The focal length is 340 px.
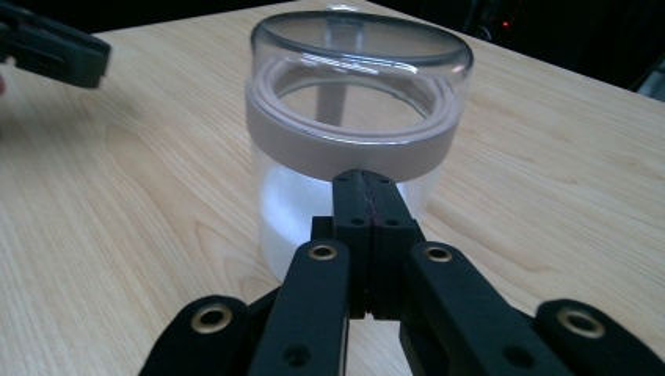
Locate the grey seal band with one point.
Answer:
[353,141]

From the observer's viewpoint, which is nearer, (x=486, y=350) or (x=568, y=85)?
(x=486, y=350)

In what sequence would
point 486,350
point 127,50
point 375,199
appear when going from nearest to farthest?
point 486,350 → point 375,199 → point 127,50

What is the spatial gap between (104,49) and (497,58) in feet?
1.365

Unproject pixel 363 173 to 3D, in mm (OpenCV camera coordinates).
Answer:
(11, -5, 116)

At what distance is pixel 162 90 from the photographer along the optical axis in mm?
296

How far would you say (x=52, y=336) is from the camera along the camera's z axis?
0.456ft

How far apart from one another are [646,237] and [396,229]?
22.7cm

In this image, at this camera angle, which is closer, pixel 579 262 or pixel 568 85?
pixel 579 262

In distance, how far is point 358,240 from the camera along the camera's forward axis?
0.081 m

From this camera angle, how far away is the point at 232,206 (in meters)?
0.201

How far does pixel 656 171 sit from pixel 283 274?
0.302 meters

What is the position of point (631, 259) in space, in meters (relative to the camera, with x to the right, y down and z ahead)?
(0.174, 0.042, 0.197)

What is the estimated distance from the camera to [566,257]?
194 millimetres

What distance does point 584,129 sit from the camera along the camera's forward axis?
308 mm

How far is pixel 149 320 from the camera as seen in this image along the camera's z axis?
14.7 centimetres

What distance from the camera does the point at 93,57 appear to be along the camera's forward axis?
20.9 cm
